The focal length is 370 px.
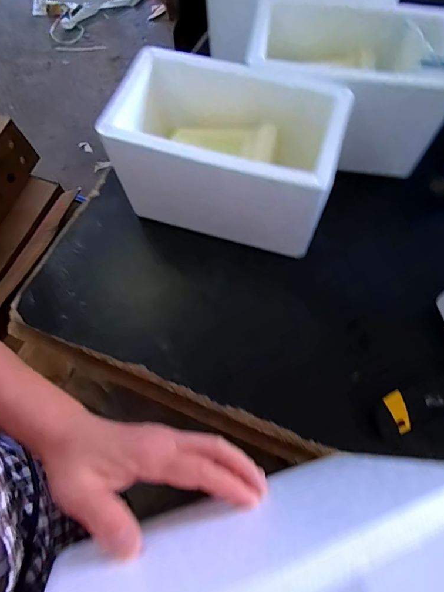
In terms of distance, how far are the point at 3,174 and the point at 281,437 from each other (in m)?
1.057

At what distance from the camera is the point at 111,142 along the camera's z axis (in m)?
0.406

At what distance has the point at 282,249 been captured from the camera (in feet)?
1.633

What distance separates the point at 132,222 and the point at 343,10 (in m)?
0.402

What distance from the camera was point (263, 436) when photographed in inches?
16.81

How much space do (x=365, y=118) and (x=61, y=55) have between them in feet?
6.420

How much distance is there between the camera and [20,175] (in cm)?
110.1

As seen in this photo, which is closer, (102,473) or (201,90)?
(102,473)

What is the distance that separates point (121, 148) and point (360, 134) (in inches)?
12.10

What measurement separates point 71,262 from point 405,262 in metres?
0.454

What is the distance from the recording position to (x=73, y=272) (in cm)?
51.2

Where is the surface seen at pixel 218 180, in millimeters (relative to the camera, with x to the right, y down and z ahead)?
(-3, -126, 404)

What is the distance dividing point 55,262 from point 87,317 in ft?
0.296

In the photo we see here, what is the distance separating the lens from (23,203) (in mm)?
1090

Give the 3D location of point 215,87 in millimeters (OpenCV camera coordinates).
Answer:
(-7, -252, 451)

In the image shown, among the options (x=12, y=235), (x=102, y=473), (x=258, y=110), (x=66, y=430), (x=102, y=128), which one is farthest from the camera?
(x=12, y=235)

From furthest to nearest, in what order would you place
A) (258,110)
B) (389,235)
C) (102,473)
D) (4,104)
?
(4,104), (389,235), (258,110), (102,473)

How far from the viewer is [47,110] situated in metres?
1.656

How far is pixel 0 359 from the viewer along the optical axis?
32.1 cm

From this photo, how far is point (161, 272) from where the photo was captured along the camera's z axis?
0.517 metres

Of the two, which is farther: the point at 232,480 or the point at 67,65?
the point at 67,65

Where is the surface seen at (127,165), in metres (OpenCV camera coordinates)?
(-0.110, -0.154, 0.442)
